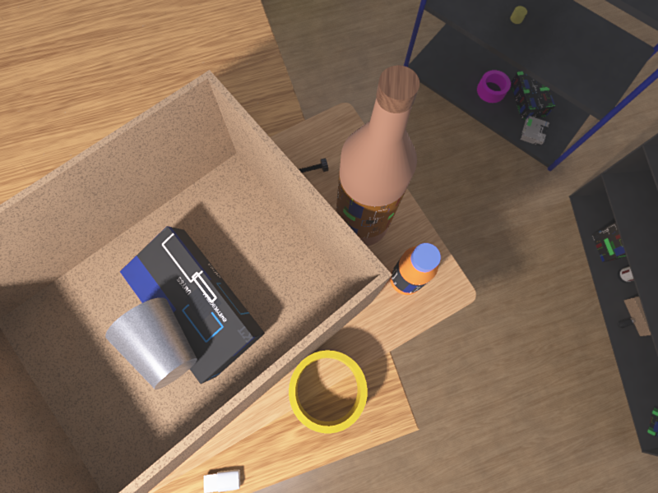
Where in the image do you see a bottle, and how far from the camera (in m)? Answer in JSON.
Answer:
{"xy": [379, 158], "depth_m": 0.383}

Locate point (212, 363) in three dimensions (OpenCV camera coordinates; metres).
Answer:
(-0.136, 0.137, 0.498)

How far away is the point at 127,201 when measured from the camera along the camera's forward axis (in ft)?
1.778

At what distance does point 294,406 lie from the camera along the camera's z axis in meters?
0.487

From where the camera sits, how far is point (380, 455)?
1254 millimetres

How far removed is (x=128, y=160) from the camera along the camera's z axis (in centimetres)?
48.4

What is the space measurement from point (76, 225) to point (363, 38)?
1.477 metres

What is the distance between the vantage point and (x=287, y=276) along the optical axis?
57.6 centimetres

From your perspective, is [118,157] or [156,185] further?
[156,185]

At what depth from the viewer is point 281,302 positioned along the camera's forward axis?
56.6 cm

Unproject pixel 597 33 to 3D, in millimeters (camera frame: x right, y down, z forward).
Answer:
(826, -656, 1311)

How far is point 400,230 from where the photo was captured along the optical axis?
60.0 cm

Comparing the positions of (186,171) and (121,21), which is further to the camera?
(121,21)

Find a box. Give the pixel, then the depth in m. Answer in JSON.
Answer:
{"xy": [194, 300], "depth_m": 0.510}

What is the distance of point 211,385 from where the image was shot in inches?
21.05

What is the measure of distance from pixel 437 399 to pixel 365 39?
53.20 inches

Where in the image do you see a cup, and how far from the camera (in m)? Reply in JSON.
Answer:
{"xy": [153, 343], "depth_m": 0.446}

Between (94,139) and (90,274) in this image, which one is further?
(94,139)

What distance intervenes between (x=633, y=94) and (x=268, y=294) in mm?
1125

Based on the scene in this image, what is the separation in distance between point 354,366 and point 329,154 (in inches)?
12.19
